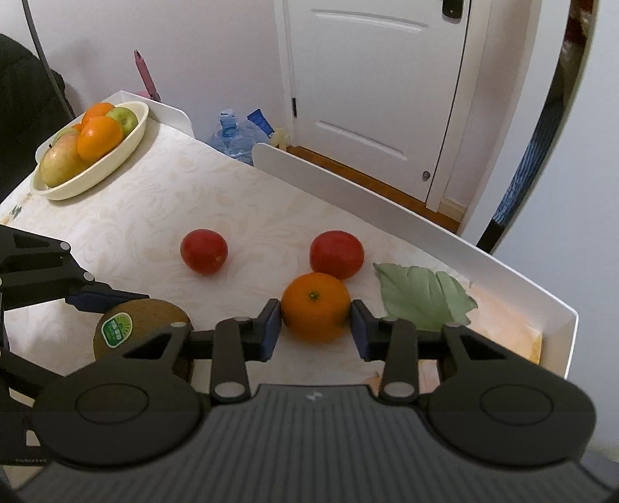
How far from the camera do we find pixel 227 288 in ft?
0.601

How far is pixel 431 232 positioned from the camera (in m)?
0.164

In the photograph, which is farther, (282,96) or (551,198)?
(282,96)

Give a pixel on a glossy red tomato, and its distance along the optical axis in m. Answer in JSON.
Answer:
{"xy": [336, 253], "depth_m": 0.170}

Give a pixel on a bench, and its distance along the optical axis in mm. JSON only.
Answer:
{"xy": [162, 216], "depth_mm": 227}

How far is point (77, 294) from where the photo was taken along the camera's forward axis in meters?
0.117

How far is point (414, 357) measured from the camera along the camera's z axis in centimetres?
7.1

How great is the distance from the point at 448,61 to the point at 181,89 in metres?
0.963

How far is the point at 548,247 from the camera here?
7.10 inches

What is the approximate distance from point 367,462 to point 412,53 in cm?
108.9

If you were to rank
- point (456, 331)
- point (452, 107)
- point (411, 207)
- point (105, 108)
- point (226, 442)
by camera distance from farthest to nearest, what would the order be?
point (411, 207) > point (452, 107) > point (105, 108) > point (456, 331) > point (226, 442)

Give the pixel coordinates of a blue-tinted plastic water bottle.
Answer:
[236,137]

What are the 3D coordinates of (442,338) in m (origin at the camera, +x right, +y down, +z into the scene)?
(0.042, 0.033, 0.083)

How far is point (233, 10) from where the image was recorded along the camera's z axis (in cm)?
85.2

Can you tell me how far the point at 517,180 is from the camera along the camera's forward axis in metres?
0.177

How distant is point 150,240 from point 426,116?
104.4cm

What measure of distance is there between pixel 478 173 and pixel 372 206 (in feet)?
3.322

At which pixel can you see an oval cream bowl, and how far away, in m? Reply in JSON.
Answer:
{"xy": [127, 149], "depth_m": 0.272}

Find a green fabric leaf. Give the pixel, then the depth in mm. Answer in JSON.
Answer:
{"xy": [423, 294], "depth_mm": 165}

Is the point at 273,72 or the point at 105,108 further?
the point at 273,72

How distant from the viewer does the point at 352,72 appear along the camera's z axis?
1.032 meters

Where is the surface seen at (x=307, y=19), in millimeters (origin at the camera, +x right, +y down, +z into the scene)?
(-23, -908, 958)
